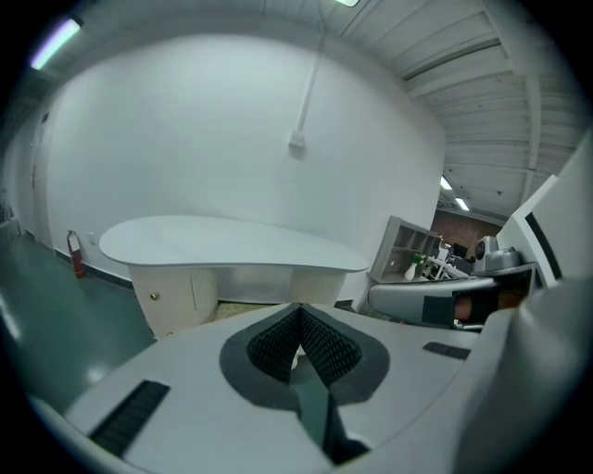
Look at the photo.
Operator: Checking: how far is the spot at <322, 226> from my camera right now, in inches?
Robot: Depth: 45.2in.
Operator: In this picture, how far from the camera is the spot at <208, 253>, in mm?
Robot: Roughly 413mm.
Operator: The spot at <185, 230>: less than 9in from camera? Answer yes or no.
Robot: No
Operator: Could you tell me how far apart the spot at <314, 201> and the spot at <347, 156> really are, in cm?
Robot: That's roughly 48.4cm.
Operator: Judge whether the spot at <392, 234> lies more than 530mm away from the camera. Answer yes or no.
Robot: Yes
